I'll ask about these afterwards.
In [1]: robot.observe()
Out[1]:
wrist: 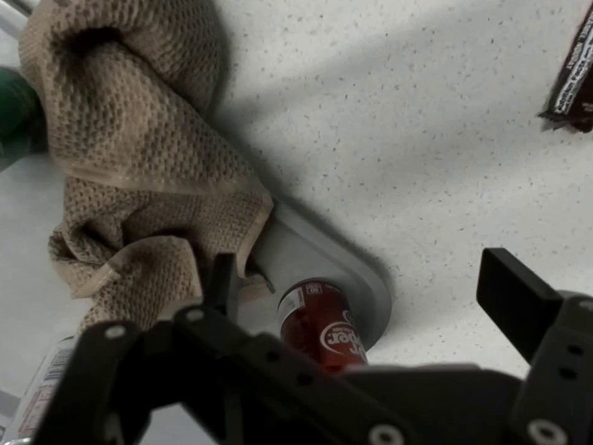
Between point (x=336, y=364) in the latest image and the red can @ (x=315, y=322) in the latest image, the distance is 0.040 metres.
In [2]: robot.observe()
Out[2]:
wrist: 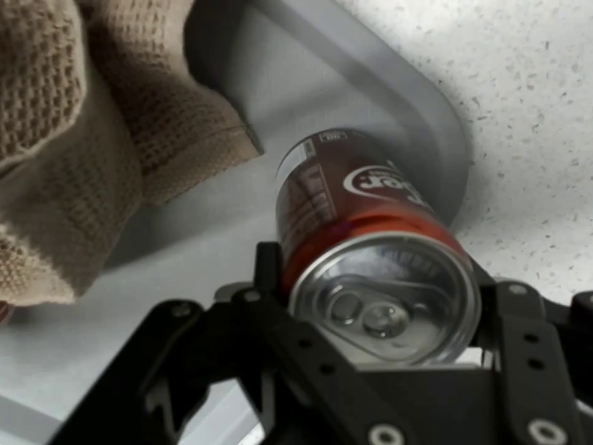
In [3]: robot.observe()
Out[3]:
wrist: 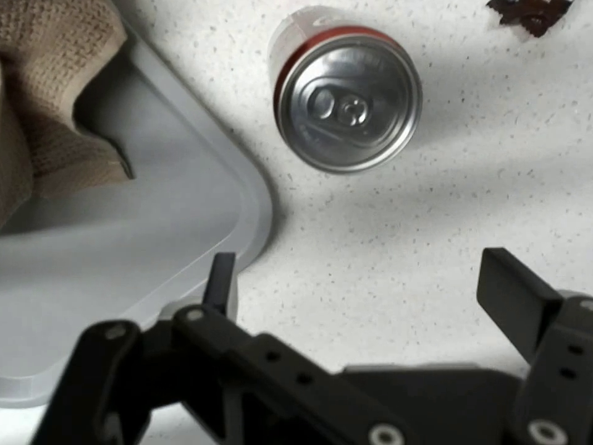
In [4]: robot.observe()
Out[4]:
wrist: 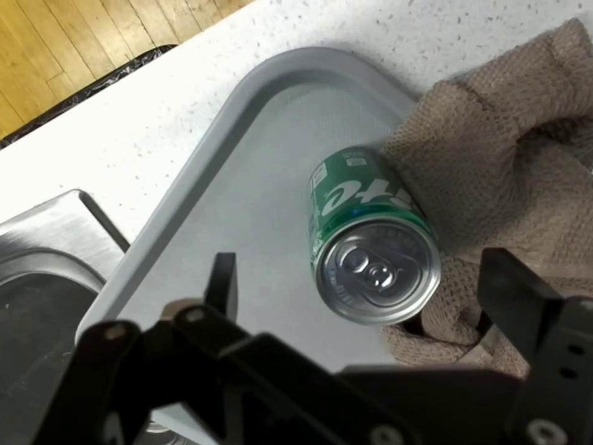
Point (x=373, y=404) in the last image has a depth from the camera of 0.076 metres.
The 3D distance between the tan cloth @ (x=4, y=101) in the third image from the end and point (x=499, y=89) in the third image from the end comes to 0.203 metres.
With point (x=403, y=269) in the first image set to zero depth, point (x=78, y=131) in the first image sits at -0.137 metres.
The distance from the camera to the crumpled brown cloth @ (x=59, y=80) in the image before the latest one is 0.211 metres.
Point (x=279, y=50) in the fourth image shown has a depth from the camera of 0.257 metres.
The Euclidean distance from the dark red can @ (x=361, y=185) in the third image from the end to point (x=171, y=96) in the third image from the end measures 0.089 metres.
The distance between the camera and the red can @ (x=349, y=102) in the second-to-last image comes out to 0.168 metres.
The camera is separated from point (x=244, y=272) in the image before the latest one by 0.330 metres.
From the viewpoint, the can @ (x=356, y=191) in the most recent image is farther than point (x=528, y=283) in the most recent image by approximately 0.076 metres.
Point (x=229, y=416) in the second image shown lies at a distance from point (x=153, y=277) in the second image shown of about 0.102 metres.
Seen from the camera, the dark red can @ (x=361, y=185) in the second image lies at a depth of 0.151 metres.
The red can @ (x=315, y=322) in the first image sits 0.310 metres from the camera.
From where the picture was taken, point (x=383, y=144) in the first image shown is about 0.318 metres away.
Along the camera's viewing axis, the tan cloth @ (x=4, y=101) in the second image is 0.154 metres out.
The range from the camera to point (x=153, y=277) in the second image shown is 0.236 metres.
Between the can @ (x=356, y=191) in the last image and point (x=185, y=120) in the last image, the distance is 0.125 metres.
